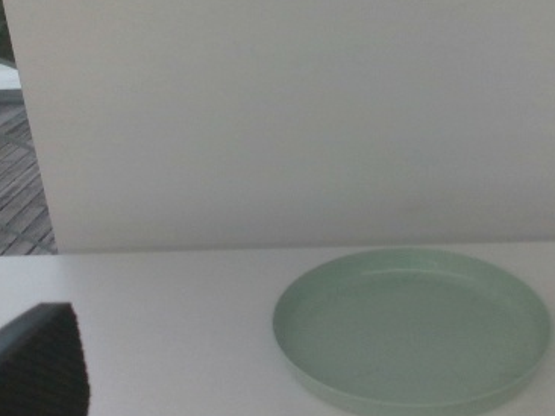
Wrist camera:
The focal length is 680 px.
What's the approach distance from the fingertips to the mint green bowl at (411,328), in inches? 12.2 inches.
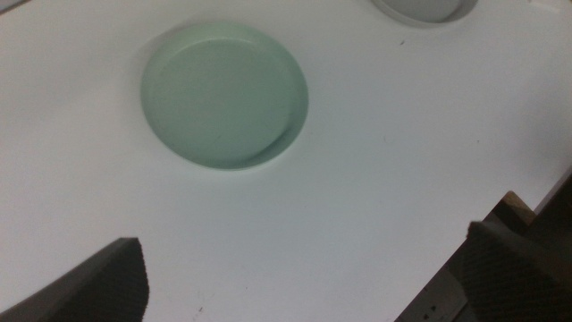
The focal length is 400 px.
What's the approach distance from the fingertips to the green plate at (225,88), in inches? 14.9 inches.
